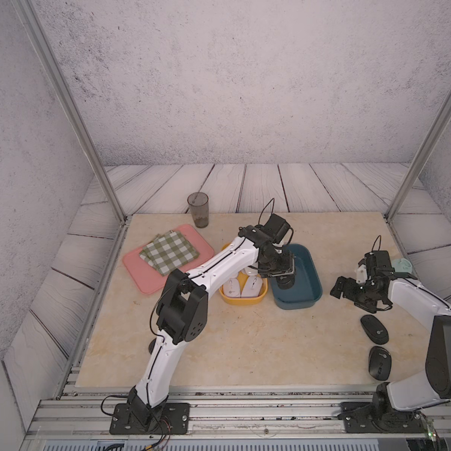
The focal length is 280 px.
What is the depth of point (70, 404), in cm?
78.2
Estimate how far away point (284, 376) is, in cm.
82.5
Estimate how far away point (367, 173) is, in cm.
111.8
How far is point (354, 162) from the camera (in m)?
1.081
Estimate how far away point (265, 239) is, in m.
0.680
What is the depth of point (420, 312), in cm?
54.8
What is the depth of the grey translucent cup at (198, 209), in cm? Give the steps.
Endpoints: (198, 191), (198, 227)
Actual span ~ 15.0 cm
Apparent span = 227 - 191 = 36 px
Depth = focal length * actual span / apparent span = 280 * 15.0 / 36 = 116.7 cm
